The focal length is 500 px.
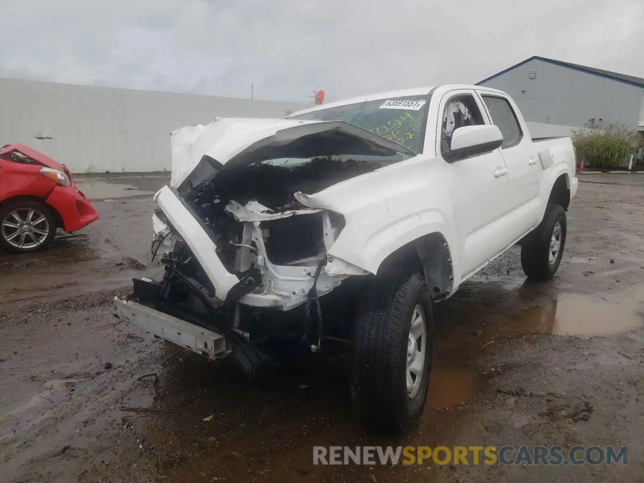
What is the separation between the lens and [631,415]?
292cm

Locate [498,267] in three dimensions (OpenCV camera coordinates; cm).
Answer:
(216, 32, 609)

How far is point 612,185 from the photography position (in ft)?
58.3

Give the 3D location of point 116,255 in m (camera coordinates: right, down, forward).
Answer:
(-2.53, 0.17, 6.13)

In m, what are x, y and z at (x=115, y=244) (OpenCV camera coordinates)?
(-2.74, 0.05, 6.63)

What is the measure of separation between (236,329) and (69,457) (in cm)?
104

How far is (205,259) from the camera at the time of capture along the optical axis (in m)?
2.43

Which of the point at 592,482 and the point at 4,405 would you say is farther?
the point at 4,405

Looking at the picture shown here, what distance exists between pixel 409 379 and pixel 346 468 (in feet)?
1.88

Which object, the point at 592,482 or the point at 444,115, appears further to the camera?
the point at 444,115

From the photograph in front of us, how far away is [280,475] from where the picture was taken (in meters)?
2.41

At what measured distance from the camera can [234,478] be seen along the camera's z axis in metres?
2.38

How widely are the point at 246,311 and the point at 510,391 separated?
71.3 inches

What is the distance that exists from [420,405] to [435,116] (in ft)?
6.36

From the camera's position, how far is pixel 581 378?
3.36 m

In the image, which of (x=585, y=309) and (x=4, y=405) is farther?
(x=585, y=309)

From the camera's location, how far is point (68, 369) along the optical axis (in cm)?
339

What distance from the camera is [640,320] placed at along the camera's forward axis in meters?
4.39

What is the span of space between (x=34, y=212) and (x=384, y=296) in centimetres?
526

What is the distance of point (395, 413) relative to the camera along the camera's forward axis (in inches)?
98.3

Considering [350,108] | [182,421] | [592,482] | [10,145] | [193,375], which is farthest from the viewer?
[10,145]

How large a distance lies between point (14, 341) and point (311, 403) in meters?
2.39

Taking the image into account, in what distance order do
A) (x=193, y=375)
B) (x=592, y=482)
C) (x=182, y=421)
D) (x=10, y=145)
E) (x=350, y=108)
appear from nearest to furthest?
(x=592, y=482) → (x=182, y=421) → (x=193, y=375) → (x=350, y=108) → (x=10, y=145)
